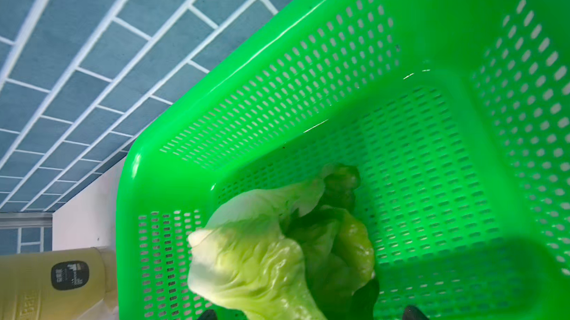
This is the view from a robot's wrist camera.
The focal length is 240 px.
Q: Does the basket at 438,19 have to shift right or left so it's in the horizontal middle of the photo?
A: left
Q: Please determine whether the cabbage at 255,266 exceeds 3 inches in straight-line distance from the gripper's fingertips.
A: No.
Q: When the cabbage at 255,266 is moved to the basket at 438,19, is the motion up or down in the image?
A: up
